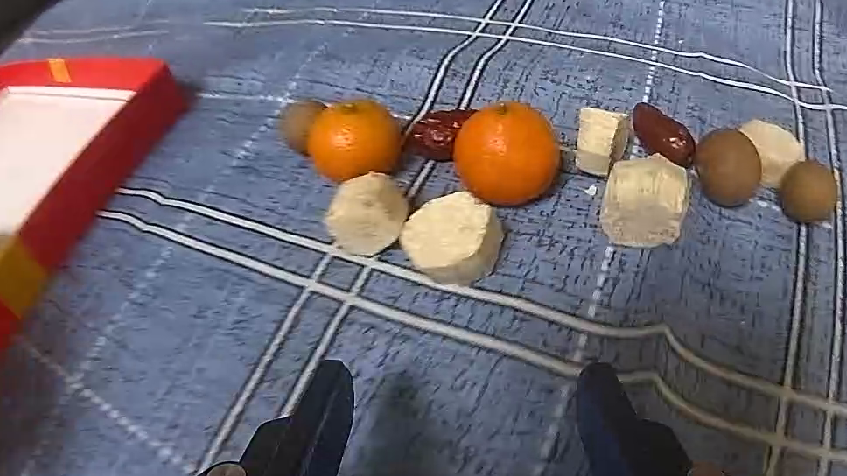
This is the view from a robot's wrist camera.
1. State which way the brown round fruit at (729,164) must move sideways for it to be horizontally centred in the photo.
left
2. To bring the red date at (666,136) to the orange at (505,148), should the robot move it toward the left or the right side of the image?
left
